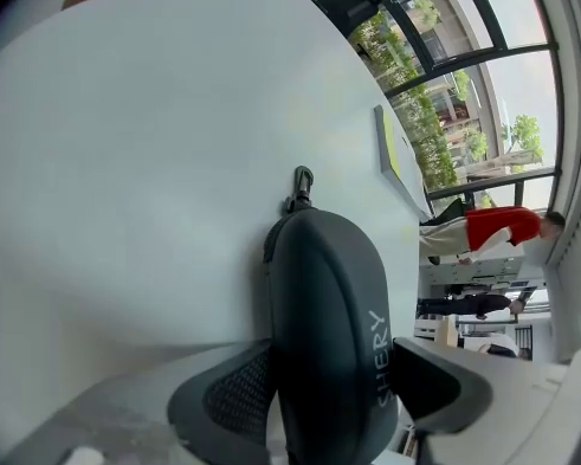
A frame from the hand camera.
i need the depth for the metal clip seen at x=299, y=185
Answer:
Around 14.8 cm.
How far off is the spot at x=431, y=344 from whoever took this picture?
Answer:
Around 6.6 cm.
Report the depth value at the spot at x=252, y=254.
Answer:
Around 11.9 cm.
